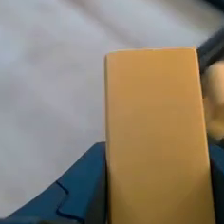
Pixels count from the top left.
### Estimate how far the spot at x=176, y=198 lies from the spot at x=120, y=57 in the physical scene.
4.5 centimeters

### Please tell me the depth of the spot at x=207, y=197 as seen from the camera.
8.2 centimeters

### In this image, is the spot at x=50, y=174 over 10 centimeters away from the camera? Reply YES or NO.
YES

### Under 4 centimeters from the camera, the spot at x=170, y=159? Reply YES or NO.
NO

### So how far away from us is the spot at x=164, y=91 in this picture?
9.0 centimeters

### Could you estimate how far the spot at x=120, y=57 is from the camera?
9.6 centimeters

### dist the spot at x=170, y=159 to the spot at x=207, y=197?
1.4 centimeters

